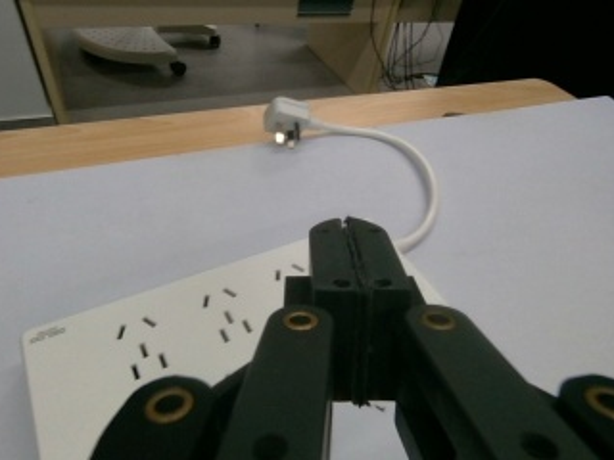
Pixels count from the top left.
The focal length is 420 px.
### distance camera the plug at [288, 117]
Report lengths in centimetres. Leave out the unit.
36.5

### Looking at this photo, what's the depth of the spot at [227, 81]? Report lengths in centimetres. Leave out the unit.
169.6

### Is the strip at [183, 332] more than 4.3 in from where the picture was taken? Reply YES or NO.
YES

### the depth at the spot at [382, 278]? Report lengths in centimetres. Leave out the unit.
8.1

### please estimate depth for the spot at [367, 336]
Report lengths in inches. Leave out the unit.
3.1

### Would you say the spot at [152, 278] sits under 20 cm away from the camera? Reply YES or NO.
NO

